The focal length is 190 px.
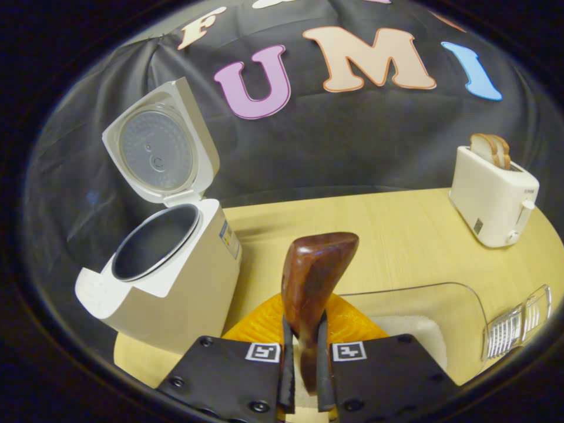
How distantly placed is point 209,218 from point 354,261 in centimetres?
25.7

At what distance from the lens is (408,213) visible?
37.2 centimetres

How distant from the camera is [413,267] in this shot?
0.253 metres

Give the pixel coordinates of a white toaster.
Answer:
(490, 200)

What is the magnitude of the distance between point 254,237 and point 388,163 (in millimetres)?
476

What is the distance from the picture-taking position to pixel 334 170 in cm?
59.6

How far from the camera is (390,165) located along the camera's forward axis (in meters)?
0.514

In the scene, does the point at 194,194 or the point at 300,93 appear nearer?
the point at 194,194

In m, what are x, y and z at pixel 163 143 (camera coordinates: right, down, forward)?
(-0.208, -0.132, 0.255)

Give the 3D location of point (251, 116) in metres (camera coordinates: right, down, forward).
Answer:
(-0.114, -0.366, 0.560)

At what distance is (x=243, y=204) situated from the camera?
772 mm

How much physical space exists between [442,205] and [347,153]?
339 mm

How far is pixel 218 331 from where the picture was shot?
209mm

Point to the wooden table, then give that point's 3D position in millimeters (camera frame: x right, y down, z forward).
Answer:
[399,235], at (236, 56, 326)

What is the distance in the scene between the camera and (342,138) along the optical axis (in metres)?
0.524

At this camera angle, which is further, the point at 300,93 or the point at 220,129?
the point at 220,129

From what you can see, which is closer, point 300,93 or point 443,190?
point 443,190

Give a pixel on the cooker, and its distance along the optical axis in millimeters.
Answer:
[177,282], 166 millimeters

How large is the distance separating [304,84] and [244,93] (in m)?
0.201

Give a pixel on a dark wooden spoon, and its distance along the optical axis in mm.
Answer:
[314, 264], 71 mm

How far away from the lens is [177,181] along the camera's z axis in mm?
307
